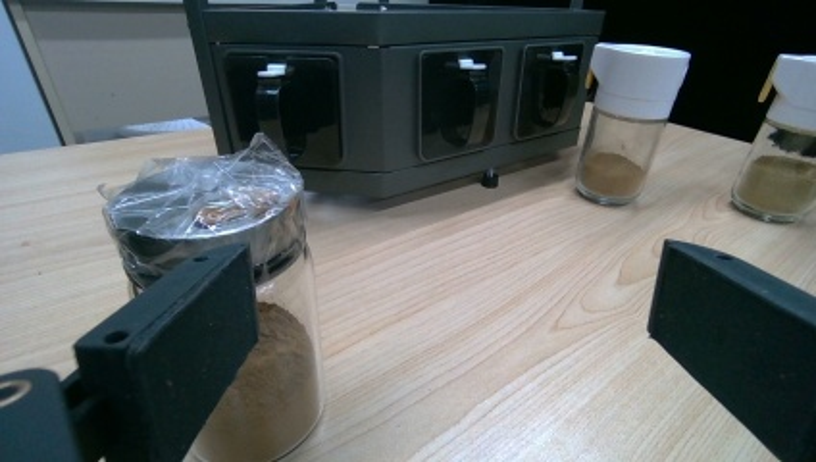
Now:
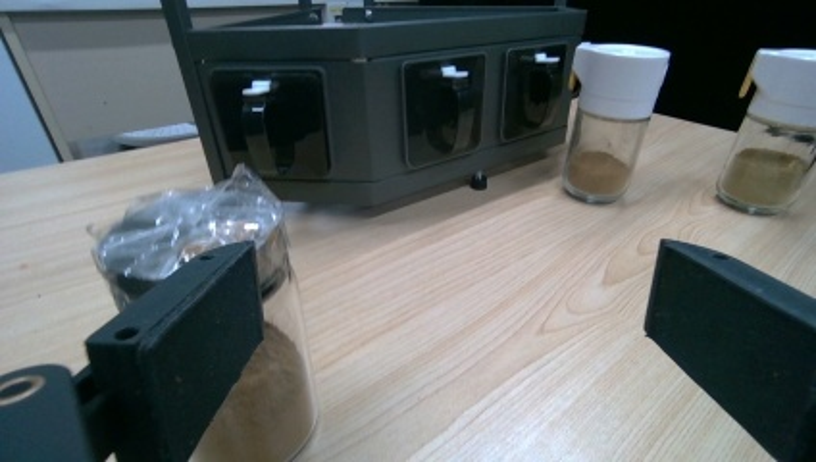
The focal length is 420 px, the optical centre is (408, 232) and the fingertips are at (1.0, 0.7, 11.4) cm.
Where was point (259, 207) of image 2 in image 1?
[277, 177]
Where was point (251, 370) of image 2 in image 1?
[258, 351]
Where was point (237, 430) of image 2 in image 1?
[243, 411]
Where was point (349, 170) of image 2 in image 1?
[361, 159]
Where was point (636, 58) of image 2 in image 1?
[656, 57]
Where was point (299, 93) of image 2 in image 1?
[314, 79]
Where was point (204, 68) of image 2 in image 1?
[219, 49]
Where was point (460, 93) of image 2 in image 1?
[477, 85]
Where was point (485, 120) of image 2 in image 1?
[500, 116]
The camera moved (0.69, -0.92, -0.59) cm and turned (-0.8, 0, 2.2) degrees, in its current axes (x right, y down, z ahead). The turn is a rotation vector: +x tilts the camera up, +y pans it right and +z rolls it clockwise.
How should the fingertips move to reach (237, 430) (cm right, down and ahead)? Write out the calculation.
In image 1: (243, 411)
Lens distortion: small
Without the rotation = (243, 411) rotated by (0.8, 0, -2.2) degrees = (251, 410)
Shift in y = 410 - 430 = -20 px
Pixels from centre = 410 - 232 = 178 px
Depth = (focal length * move down - pixels from centre * move ahead) / shift = (420 * (-0.92) - 178 * (-0.59)) / (-20) = (-386.4 - (-105.02)) / (-20) = -281.38 / (-20) = 14.1 cm
Right of the camera = (x - centre x) * depth / focal length = (237 - 408) * 14.1 / 420 = -5.7 cm
Down from the camera = (y - centre y) * depth / focal length = (430 - 232) * 14.1 / 420 = 6.6 cm
Offset = (right, down, depth) - fingertips = (-5.7, 6.6, 14.1) - (1.0, 0.7, 11.4) = (-6.7, 5.9, 2.7) cm
Would closing now pinch that exact spot? no
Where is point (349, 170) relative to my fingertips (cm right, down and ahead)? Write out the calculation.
In image 1: (361, 159)
Lens distortion: small
Without the rotation = (361, 159) rotated by (0.8, 0, -2.2) degrees = (358, 155)
Shift in y = 155 - 170 = -15 px
Pixels from centre = 155 - 232 = -77 px
Depth = (focal length * move down - pixels from centre * move ahead) / shift = (420 * (-0.92) - (-77) * (-0.59)) / (-15) = (-386.4 - 45.43) / (-15) = -431.83 / (-15) = 28.8 cm
Right of the camera = (x - centre x) * depth / focal length = (349 - 408) * 28.8 / 420 = -4.0 cm
Down from the camera = (y - centre y) * depth / focal length = (170 - 232) * 28.8 / 420 = -4.3 cm
Offset = (right, down, depth) - fingertips = (-4.0, -4.3, 28.8) - (1.0, 0.7, 11.4) = (-5.0, -5.0, 17.4) cm
Would closing now pinch that exact spot? no
